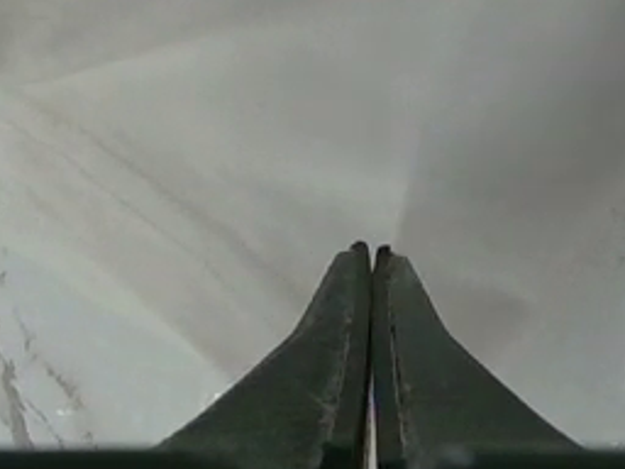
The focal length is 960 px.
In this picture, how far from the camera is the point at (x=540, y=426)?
It's about 8.3 cm away.
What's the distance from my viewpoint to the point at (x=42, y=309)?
The point at (x=42, y=309) sits about 20.3 cm away.
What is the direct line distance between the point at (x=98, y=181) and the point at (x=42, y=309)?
Just about 3.3 cm.
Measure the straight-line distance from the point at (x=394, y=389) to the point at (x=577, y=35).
The distance is about 8.0 cm.
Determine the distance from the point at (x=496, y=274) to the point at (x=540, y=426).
The distance is about 8.9 cm.
